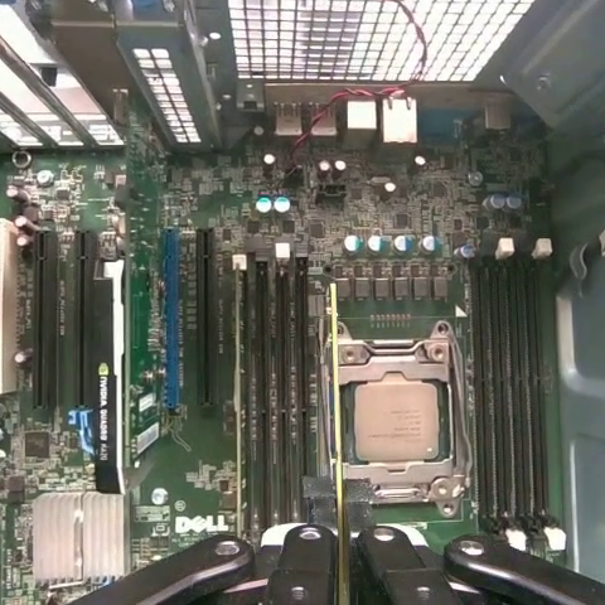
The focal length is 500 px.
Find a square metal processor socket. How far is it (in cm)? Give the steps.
Position in the image: (397, 417)
Opposite edges: (397, 374), (397, 460)
Size in the image = 460 − 374 = 86 px
True size ≈ 4.3 cm
Depth = focal length × true size / size in the image = 500 × 4.3 / 86 = 25.0 cm
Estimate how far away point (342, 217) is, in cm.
26.7
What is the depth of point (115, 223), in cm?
26.0
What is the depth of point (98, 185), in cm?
26.1
